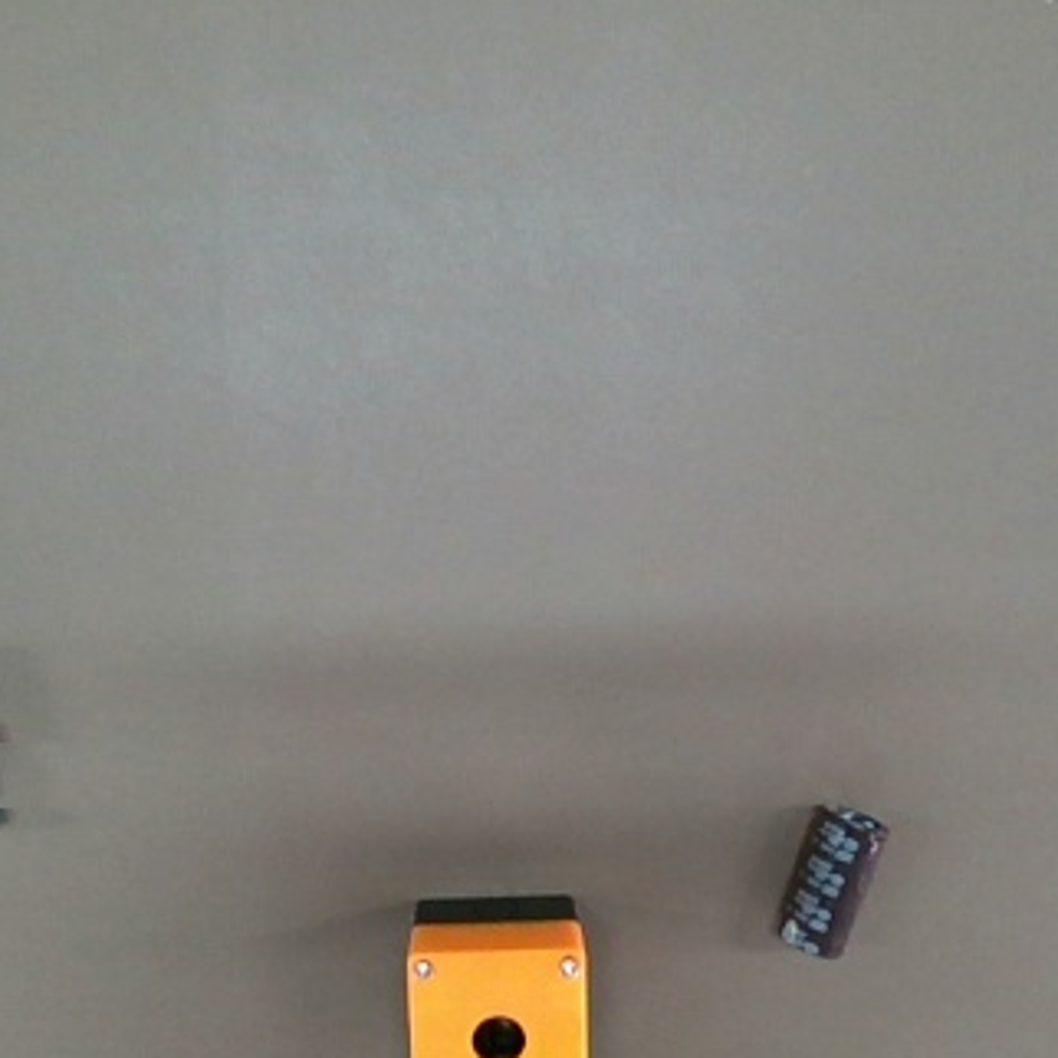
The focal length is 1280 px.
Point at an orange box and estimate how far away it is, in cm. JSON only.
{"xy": [501, 1046], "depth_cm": 53.4}
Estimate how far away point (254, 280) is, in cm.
50.9
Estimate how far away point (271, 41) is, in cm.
49.0
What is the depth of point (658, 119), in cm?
50.1
